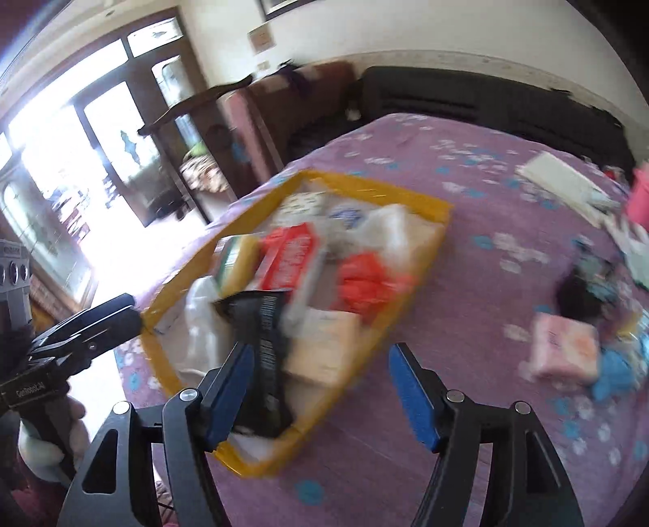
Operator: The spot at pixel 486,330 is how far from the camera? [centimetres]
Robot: ~18.4 cm
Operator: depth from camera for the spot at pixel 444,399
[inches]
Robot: ~2.7 in
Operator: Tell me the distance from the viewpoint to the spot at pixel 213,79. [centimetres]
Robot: ~213.7 cm
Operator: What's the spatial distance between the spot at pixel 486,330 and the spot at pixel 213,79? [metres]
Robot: ~3.527 m
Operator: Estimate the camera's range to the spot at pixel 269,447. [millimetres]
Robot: ~163 mm
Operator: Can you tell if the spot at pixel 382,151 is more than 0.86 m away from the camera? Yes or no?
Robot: no
